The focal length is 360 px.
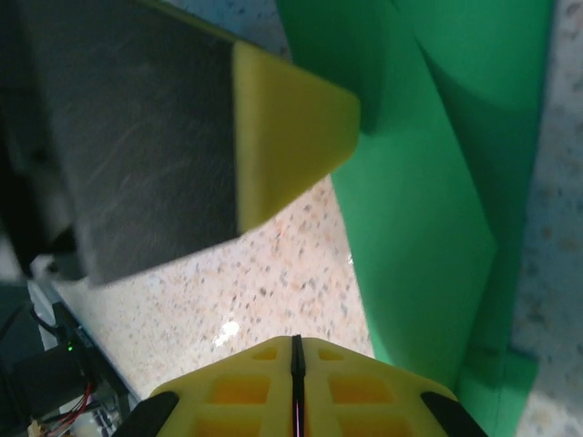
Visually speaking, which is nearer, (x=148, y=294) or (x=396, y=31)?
(x=396, y=31)

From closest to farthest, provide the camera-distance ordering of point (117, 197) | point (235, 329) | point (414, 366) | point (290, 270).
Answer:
1. point (117, 197)
2. point (414, 366)
3. point (290, 270)
4. point (235, 329)

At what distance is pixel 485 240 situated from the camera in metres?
0.084

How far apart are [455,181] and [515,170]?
0.013 m

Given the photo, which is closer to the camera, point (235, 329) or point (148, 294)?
point (235, 329)

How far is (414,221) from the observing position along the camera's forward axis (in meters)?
0.096

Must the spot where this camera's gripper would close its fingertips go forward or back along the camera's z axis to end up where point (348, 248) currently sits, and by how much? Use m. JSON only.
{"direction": "forward", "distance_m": 0.021}

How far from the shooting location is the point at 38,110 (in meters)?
0.063

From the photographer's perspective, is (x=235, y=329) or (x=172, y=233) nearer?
(x=172, y=233)

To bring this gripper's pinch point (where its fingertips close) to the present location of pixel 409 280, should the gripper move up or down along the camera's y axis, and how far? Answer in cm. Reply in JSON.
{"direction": "up", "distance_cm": 1.8}

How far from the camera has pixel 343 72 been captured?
98mm

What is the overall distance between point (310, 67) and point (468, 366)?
0.095 meters

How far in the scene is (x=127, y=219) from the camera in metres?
0.066

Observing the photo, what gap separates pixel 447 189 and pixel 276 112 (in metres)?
0.049

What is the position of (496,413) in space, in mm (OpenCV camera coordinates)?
(53, 50, 92)

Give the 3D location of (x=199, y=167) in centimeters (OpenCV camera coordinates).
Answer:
(-1.6, -1.0, 6.3)

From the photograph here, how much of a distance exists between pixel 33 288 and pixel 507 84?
2.189 feet

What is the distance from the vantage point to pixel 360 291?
0.115 meters

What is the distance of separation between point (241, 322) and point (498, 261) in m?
0.119

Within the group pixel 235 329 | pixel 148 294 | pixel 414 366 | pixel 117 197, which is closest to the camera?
pixel 117 197

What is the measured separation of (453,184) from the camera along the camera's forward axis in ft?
0.283

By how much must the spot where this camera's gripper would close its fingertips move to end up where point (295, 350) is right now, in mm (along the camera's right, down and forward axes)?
(-1, -6, -14)

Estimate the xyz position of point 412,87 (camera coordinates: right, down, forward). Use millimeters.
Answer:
(29, -33, 87)

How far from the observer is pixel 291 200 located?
75mm

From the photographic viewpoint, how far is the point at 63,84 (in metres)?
0.055

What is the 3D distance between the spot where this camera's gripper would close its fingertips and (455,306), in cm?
4.3

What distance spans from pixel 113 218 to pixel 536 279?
90 mm
